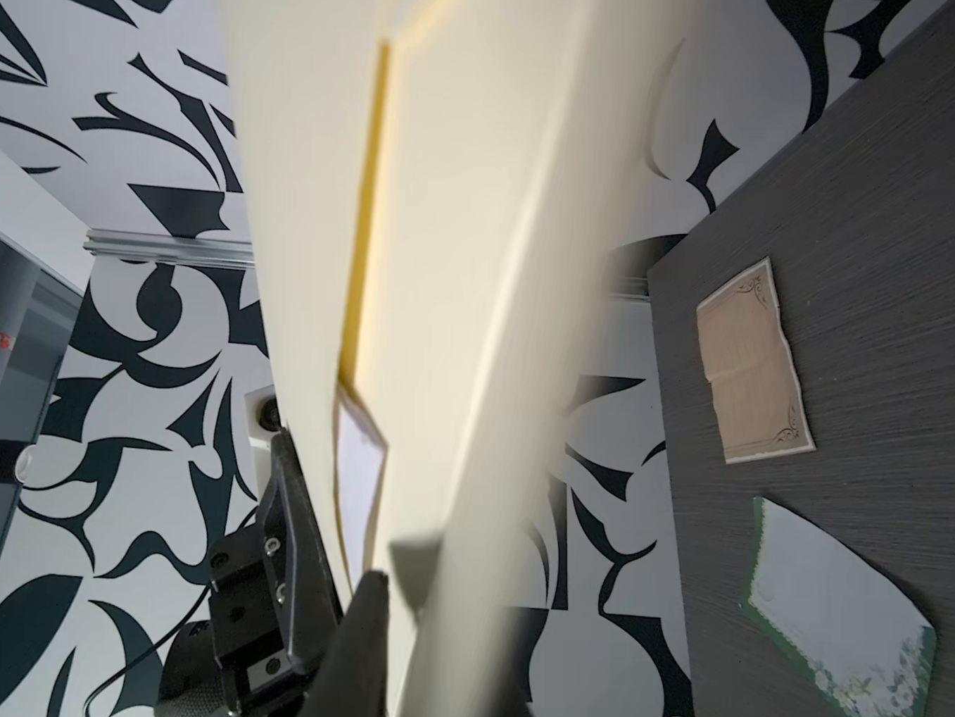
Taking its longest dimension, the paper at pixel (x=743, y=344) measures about 0.19 meters.
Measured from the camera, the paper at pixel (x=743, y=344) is 0.54 meters away.
